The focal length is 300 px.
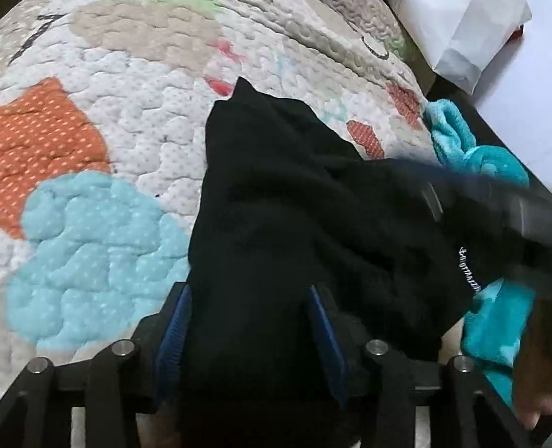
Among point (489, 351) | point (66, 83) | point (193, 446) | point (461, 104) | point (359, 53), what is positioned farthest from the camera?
point (461, 104)

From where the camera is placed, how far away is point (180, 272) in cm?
13.7

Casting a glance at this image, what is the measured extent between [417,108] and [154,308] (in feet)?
1.695

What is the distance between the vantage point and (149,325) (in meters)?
0.086

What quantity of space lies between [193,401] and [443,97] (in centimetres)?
75.4

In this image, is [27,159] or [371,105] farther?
[371,105]

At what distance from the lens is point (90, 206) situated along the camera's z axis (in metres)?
0.119

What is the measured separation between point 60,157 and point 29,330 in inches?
3.29

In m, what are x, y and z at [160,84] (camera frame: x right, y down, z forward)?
(-0.073, -0.090, 0.168)

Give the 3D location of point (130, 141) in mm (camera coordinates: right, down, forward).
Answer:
(-78, -44, 143)

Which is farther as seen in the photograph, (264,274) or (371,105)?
(371,105)

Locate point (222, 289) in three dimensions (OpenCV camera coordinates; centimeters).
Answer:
(-2.3, 2.8, 12.7)

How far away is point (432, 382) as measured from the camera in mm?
67

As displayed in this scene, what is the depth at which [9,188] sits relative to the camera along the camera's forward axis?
0.318 ft

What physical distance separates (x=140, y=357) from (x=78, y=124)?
12.4 cm

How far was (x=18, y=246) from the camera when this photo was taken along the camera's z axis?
93mm

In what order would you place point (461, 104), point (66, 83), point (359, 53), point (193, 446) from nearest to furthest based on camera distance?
point (193, 446), point (66, 83), point (359, 53), point (461, 104)

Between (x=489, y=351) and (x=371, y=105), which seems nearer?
(x=489, y=351)

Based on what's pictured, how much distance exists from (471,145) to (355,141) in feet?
0.991

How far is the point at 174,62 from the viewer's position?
182 mm

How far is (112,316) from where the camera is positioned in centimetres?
10.9

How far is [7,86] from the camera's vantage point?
0.108 metres

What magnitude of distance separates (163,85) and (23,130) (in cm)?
9.4
